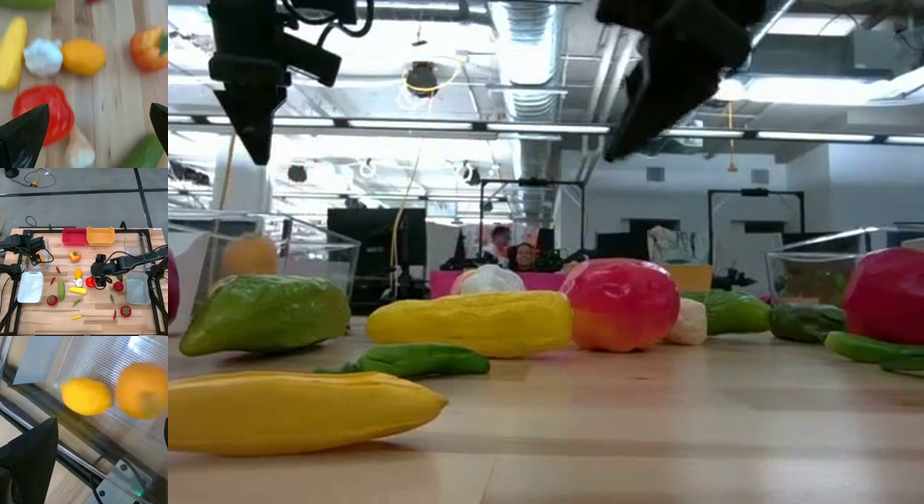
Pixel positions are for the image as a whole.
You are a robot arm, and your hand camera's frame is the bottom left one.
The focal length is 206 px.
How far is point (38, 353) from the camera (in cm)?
25.2
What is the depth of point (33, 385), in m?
0.315
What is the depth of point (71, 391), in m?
0.259
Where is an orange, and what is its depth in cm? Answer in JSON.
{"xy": [142, 390], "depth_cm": 21.3}
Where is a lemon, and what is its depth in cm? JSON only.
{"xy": [85, 395], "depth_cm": 25.4}
